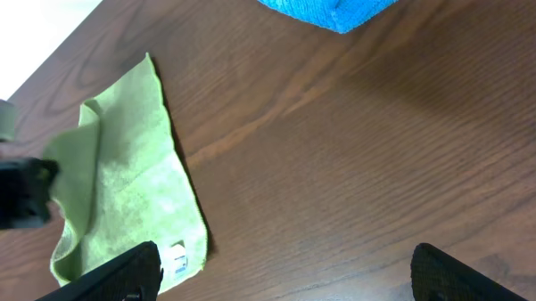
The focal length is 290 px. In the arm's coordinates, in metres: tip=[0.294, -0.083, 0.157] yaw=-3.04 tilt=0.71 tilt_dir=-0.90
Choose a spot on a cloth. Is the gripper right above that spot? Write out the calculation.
Cloth: at (124, 178)
Where the gripper would land: (367, 227)
Error right in the image ~ -0.309 m
Error up in the image ~ 0.052 m
Image right, in the arm's axes = (cos(yaw), sin(yaw)) = (cos(-3.04), sin(-3.04)) = (-0.995, -0.101)
Image up, in the arm's axes = (-sin(yaw), cos(yaw)) = (0.101, -0.995)
Move = error right * image right + error up * image up = -0.309 * (-0.995, -0.101) + 0.052 * (0.101, -0.995) = (0.313, -0.021) m
Target = tip + move = (0.294, -0.083) + (0.313, -0.021) = (0.607, -0.104) m
Distance to move = sqrt(0.313**2 + (-0.021)**2) = 0.314 m
Lined up (within 0.02 m)? 0.314 >= 0.02, so no
